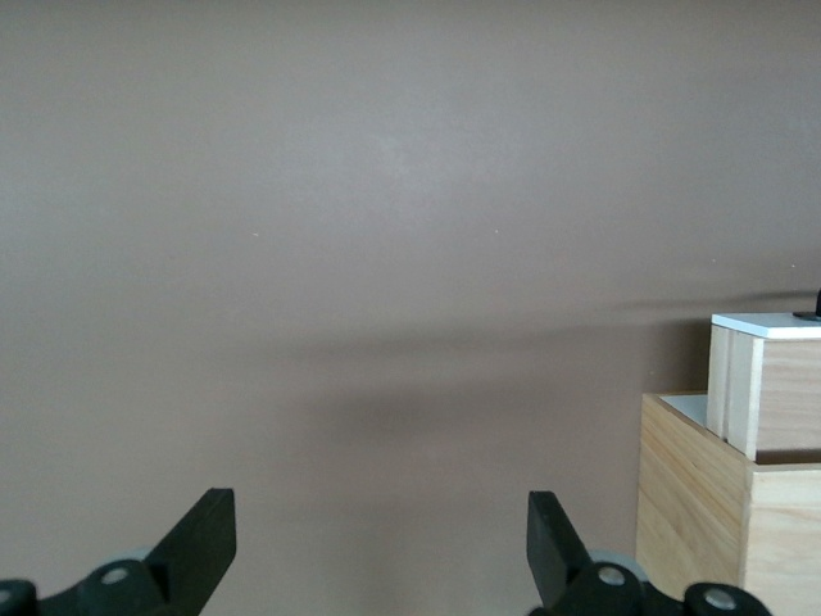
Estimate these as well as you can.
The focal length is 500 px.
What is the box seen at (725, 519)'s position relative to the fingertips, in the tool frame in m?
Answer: right: 0.291, down: 0.148 and forward: 0.270
